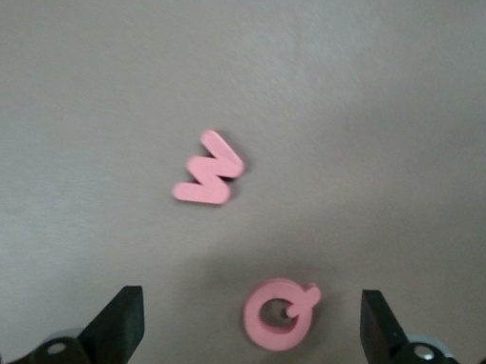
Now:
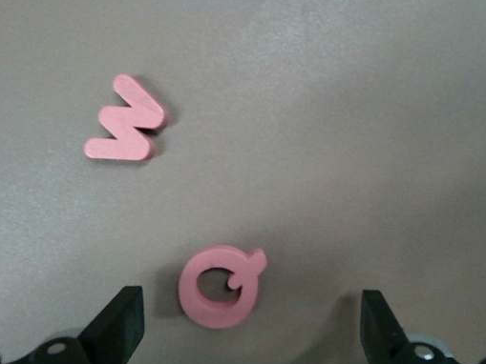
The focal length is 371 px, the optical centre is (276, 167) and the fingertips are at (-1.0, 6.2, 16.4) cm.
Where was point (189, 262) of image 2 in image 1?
[254, 292]
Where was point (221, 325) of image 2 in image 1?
[280, 348]
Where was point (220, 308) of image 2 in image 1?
[279, 333]
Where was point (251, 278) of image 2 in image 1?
[307, 309]
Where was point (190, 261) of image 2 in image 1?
[255, 291]
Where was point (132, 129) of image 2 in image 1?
[215, 176]
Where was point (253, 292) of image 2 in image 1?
[308, 320]
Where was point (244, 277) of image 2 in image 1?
[301, 308]
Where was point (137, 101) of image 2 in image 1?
[221, 153]
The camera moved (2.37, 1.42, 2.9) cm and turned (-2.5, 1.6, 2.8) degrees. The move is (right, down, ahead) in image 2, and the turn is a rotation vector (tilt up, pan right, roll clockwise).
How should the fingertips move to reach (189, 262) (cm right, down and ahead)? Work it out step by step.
Same point in image 1: (254, 292)
Lens distortion: small
With the camera's turn undone = (254, 292) rotated by (2.5, -1.6, -2.8) degrees = (250, 276)
Parallax in x = 250 - 189 = 61 px
Pixels from centre = 250 - 276 = -26 px
Depth = (focal length * move right - pixels from centre * move ahead) / parallax = (371 * 2.37 - (-26) * 2.9) / 61 = (879.27 - (-75.4)) / 61 = 954.67 / 61 = 15.7 cm
Right of the camera = (x - centre x) * depth / focal length = (189 - 276) * 15.7 / 371 = -3.7 cm
Down from the camera = (y - centre y) * depth / focal length = (262 - 167) * 15.7 / 371 = 4.0 cm
Offset = (right, down, depth) - fingertips = (-3.7, 4.0, 15.7) - (-1.0, 6.2, 16.4) = (-2.7, -2.2, -0.7) cm
Between the fingers? no
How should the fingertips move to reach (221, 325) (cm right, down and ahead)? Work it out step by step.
Same point in image 1: (280, 348)
Lens distortion: small
With the camera's turn undone = (280, 348) rotated by (2.5, -1.6, -2.8) degrees = (278, 328)
Parallax in x = 278 - 221 = 57 px
Pixels from centre = 278 - 276 = 2 px
Depth = (focal length * move right - pixels from centre * move ahead) / parallax = (371 * 2.37 - 2 * 2.9) / 57 = (879.27 - 5.8) / 57 = 873.47 / 57 = 15.3 cm
Right of the camera = (x - centre x) * depth / focal length = (221 - 276) * 15.3 / 371 = -2.3 cm
Down from the camera = (y - centre y) * depth / focal length = (325 - 167) * 15.3 / 371 = 6.5 cm
Offset = (right, down, depth) - fingertips = (-2.3, 6.5, 15.3) - (-1.0, 6.2, 16.4) = (-1.3, 0.3, -1.1) cm
Between the fingers? yes
